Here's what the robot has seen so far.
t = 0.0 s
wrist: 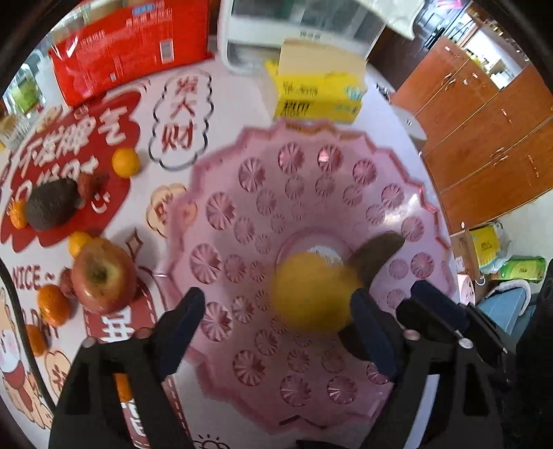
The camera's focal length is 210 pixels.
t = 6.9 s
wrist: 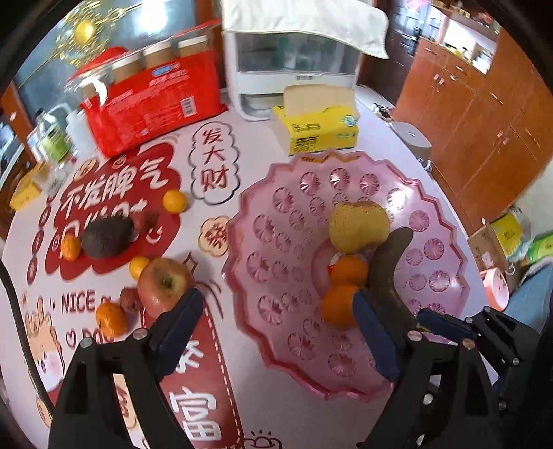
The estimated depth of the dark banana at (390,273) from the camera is 0.211 m.
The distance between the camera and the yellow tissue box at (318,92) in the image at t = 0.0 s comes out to 0.226 m.
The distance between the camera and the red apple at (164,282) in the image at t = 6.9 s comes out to 0.179 m.
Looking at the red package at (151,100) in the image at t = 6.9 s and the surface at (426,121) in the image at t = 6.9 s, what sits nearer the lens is the red package at (151,100) in the image at t = 6.9 s.
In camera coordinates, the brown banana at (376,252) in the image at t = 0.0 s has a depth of 0.193 m.
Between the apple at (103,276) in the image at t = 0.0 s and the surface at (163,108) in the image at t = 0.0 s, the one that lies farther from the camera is the surface at (163,108) in the image at t = 0.0 s.
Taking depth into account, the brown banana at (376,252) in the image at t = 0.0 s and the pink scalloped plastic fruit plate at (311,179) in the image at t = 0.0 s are 0.097 m apart.
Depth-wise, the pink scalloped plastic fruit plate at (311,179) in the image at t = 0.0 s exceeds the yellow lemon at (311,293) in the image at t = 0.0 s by 0.045 m.
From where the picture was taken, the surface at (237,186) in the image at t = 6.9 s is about 0.302 m away.
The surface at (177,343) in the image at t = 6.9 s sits 0.080 m from the camera.
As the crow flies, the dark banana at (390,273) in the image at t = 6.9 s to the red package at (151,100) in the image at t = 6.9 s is 0.469 m.
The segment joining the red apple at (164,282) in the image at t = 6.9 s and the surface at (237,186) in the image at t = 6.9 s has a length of 0.175 m.
